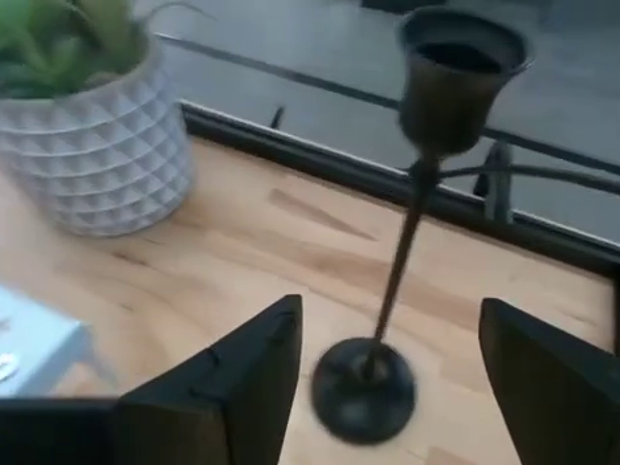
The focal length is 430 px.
In order to align with the tall black holder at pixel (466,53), should the arm translate left or right? Answer: right
Along the gripper's forward direction, how far do the fingertips have left to the white patterned pot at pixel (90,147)? Roughly is fine. Answer: roughly 18 centimeters
Left or right: which way must the jaws travel to line up with the white patterned pot? Answer: left
Based on the wrist camera, what up or down move of the end effector aligns it with the tall black holder? Roughly is fine. Answer: 6 centimeters up
